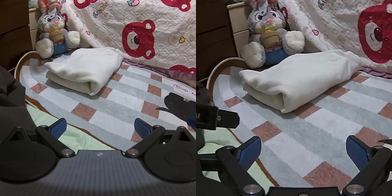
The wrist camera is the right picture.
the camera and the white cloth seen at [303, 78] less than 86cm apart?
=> yes
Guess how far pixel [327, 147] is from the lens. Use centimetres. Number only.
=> 33.8
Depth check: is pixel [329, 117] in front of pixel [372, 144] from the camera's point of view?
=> no
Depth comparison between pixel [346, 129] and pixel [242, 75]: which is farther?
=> pixel [242, 75]
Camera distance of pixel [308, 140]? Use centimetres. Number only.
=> 36.6
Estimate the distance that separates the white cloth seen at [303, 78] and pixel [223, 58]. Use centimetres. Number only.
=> 40.4
